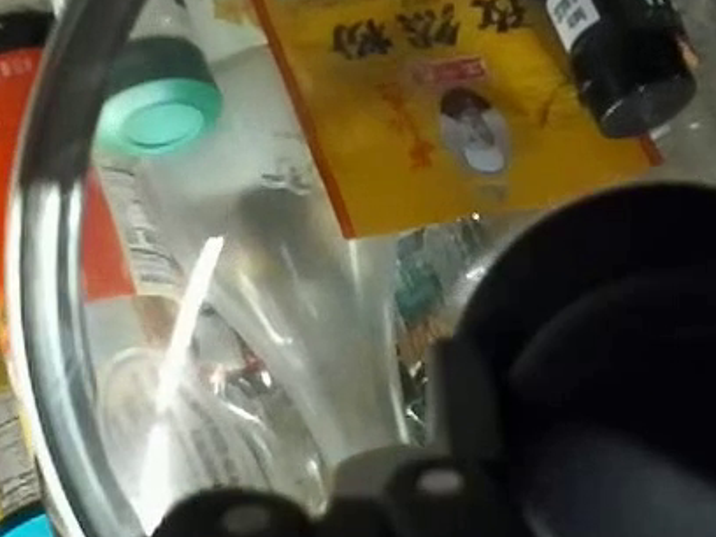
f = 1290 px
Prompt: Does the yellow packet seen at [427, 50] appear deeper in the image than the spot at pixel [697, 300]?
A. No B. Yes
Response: B.

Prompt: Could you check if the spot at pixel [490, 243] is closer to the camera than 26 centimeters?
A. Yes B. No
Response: B.

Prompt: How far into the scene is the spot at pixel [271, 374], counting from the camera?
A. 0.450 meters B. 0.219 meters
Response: A.

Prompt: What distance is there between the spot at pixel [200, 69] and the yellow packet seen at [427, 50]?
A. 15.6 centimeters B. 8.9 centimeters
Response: B.

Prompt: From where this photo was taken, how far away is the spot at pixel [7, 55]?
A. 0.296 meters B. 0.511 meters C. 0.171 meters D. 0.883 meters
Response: B.

